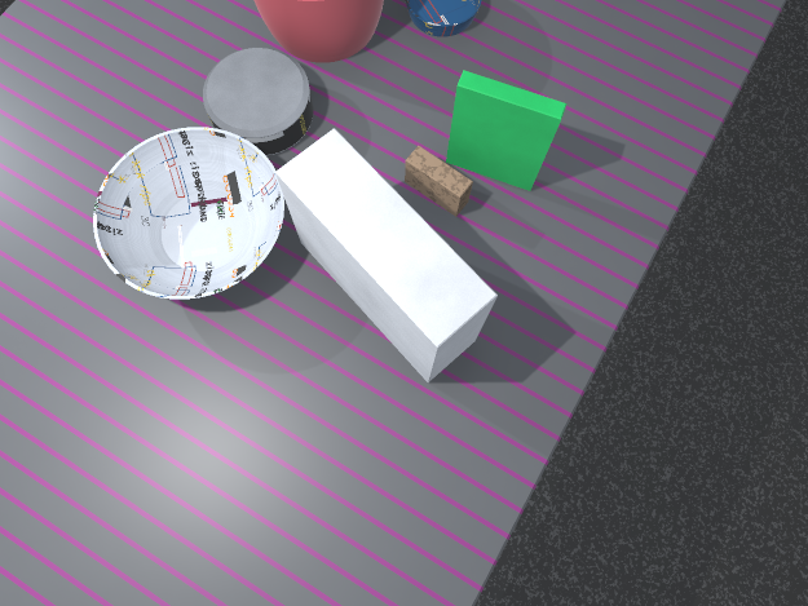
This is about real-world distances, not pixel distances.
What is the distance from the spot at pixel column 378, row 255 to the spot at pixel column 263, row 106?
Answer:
Approx. 20.0cm.
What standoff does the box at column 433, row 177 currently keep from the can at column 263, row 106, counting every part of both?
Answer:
Approx. 9.3cm.
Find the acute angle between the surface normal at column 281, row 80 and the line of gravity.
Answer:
Approx. 0°.
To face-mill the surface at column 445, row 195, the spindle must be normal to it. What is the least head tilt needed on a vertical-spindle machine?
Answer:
Approx. 89°.
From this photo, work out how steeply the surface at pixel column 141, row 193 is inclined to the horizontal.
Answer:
Approx. 46°.
